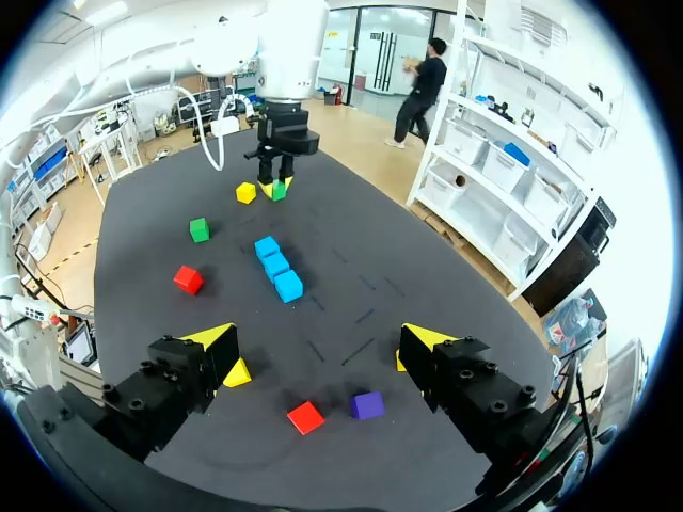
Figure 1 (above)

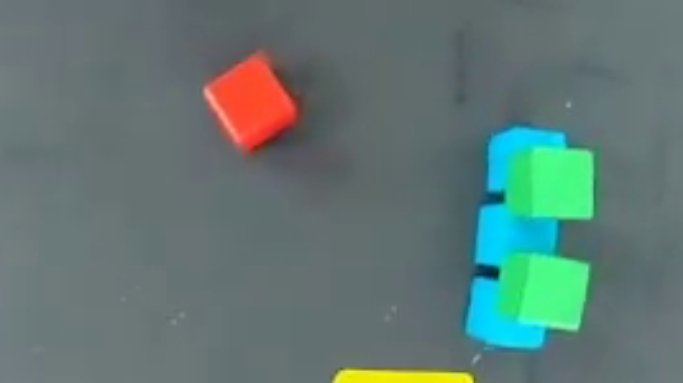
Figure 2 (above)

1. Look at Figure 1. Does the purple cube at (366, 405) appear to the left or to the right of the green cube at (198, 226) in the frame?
right
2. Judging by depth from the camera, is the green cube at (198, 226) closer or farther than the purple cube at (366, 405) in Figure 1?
farther
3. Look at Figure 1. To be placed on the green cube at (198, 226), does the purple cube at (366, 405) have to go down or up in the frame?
up
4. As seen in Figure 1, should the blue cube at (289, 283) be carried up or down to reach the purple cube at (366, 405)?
down
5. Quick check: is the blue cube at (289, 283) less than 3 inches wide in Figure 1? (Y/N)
Y
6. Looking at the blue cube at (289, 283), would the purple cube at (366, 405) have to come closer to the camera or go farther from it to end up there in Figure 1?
farther
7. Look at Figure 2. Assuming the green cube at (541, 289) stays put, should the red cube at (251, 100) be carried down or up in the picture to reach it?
down
